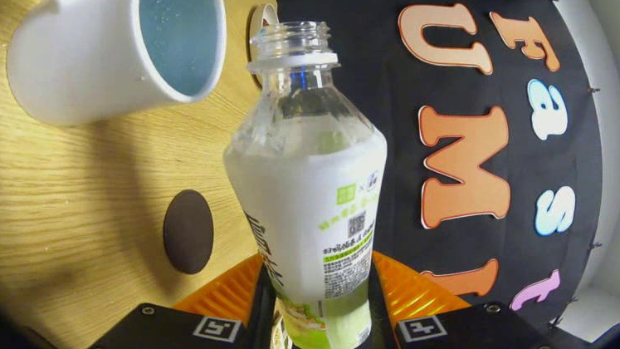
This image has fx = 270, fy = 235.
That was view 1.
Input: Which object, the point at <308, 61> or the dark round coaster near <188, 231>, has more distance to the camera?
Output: The dark round coaster near <188, 231> is the more distant one.
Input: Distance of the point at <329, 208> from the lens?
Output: Maybe 8.0 centimetres.
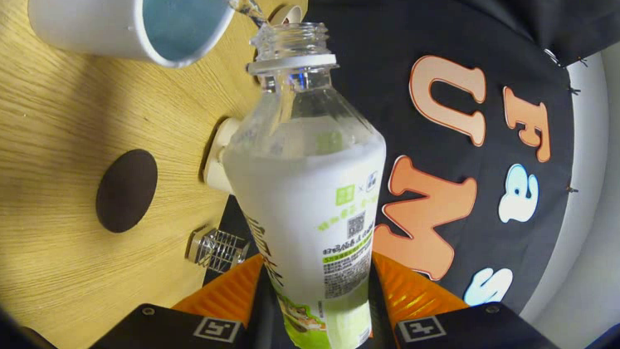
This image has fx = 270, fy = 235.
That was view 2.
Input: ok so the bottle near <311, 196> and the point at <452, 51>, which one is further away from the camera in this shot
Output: The point at <452, 51>, it's more distant.
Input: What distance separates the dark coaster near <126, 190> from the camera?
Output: I'd estimate 21.0 centimetres.
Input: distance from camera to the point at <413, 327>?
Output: It's roughly 7.1 centimetres from the lens.
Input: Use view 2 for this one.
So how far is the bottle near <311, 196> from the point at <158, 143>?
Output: Roughly 23.2 centimetres in a straight line.
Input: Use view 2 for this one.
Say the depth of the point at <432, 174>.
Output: Somewhere near 64.8 centimetres.
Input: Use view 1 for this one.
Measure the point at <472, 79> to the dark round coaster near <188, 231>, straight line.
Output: Straight line: 75.2 centimetres.
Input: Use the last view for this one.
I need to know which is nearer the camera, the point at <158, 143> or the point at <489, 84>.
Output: Should be the point at <158, 143>.
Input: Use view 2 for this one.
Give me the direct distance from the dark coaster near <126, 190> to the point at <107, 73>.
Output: Approximately 12.5 centimetres.
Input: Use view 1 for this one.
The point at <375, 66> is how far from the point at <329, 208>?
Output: 64.3 centimetres
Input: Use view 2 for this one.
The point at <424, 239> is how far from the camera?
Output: The camera is 63.9 centimetres from the point at <424, 239>.
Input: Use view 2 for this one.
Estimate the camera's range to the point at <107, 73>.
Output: It's 13.4 centimetres away.
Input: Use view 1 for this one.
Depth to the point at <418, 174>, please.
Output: It's roughly 60.8 centimetres from the lens.
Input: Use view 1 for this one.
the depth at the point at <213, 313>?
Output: 8.7 centimetres, roughly.
